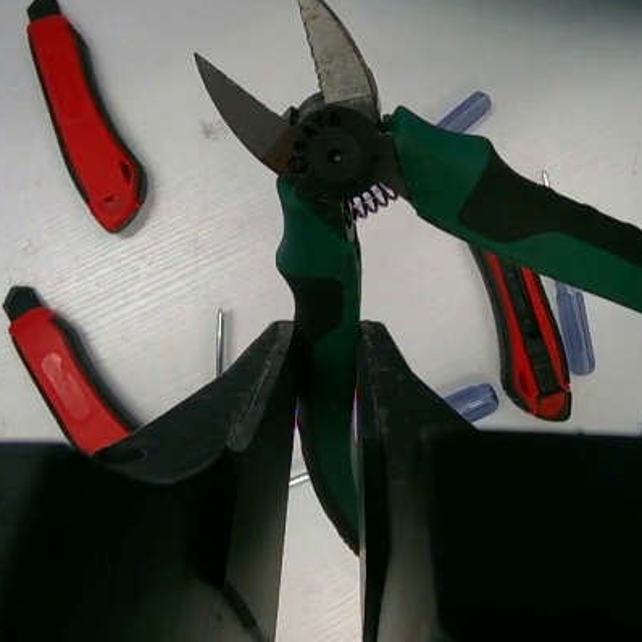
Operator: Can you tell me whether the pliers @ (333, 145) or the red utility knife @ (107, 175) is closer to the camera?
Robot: The pliers
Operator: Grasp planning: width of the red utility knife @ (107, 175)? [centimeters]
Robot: 3.2 cm
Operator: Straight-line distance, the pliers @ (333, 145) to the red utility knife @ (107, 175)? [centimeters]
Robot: 29.1 cm
